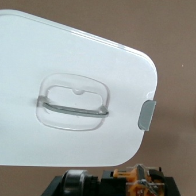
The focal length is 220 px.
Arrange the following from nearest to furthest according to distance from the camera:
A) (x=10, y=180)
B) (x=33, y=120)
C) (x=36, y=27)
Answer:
1. (x=36, y=27)
2. (x=33, y=120)
3. (x=10, y=180)

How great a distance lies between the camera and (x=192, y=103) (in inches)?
27.47

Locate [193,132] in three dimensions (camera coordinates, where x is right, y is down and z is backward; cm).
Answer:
(33.0, 11.8, -72.8)

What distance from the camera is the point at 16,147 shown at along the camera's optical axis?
1.218 ft

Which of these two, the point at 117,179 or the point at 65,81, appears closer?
the point at 117,179

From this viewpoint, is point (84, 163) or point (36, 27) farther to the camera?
point (84, 163)

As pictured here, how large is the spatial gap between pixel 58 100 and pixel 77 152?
10.4cm

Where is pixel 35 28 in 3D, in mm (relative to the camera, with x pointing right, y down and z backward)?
(-90, -101, -345)

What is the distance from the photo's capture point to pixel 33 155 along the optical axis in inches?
15.15

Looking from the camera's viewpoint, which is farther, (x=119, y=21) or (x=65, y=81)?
(x=119, y=21)

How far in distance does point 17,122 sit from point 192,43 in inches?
21.12

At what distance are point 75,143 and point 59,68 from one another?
138 mm

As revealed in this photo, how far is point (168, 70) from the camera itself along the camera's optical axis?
633 mm

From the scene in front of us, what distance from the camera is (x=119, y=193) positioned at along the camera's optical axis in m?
0.124

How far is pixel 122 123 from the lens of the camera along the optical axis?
1.424ft

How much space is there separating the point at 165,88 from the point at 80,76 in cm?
34.6

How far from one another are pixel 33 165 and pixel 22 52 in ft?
0.611

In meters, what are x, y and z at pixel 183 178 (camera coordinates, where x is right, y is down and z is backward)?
(0.306, 0.293, -0.758)

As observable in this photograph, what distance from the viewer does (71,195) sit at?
129mm

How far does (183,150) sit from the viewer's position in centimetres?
72.6

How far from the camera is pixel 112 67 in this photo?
402 mm

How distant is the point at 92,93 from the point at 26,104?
0.108m

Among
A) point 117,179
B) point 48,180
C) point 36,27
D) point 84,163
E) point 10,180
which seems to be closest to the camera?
point 117,179
